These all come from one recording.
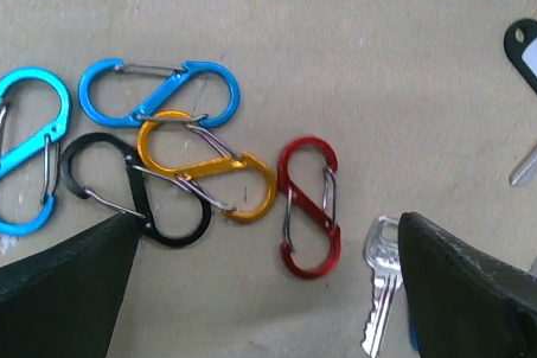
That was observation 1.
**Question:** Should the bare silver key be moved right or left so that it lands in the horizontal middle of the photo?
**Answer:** left

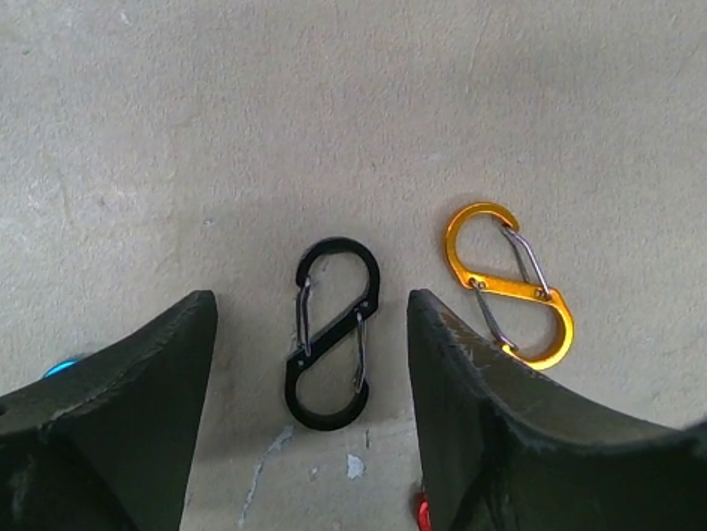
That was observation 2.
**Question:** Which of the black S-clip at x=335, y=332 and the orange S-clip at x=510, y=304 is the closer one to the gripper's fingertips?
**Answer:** the black S-clip

